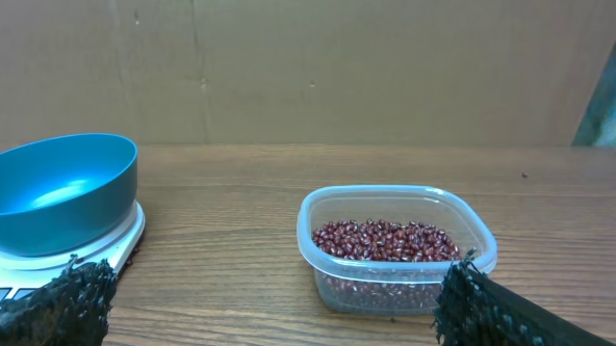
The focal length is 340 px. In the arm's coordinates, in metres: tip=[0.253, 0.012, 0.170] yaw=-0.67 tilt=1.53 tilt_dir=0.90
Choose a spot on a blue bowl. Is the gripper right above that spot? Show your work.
Blue bowl: at (34, 221)
Spot straight below the gripper: below the image
Error right in the image ≈ -0.206 m
Error up in the image ≈ 0.154 m
Image right, in the arm's axes = (cos(yaw), sin(yaw)) = (cos(-0.67), sin(-0.67)) = (0.784, -0.621)
Image up, in the arm's axes = (-sin(yaw), cos(yaw)) = (0.621, 0.784)
Move = error right · image right + error up · image up = -0.206 · (0.784, -0.621) + 0.154 · (0.621, 0.784) = (-0.066, 0.249) m
Target = tip + move = (0.253, 0.012) + (-0.066, 0.249) = (0.187, 0.261) m
Distance to move = √((-0.066)² + 0.249²) = 0.258 m
Lined up (within 0.02 m)? 0.258 ≥ 0.02, so no
